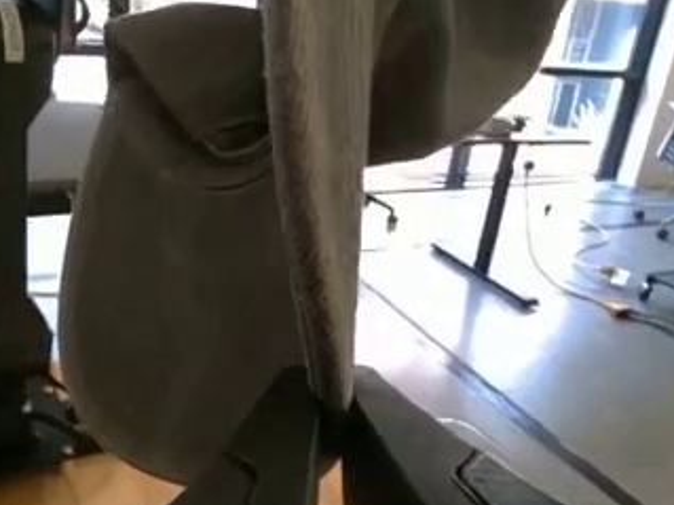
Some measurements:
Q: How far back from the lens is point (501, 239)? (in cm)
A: 413.6
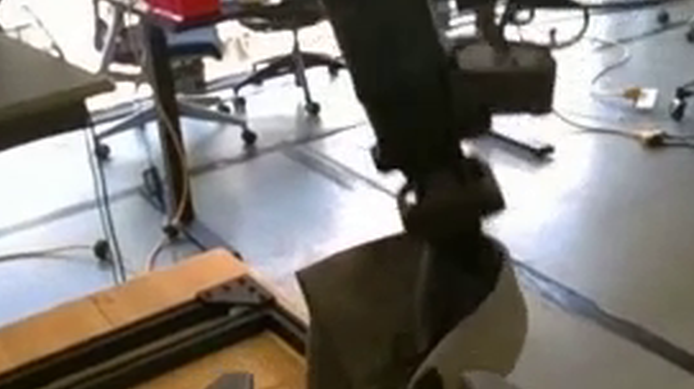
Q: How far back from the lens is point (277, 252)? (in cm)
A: 275.8
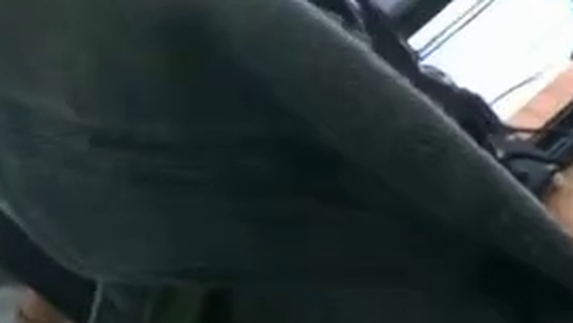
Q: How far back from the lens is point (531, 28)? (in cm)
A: 317.7
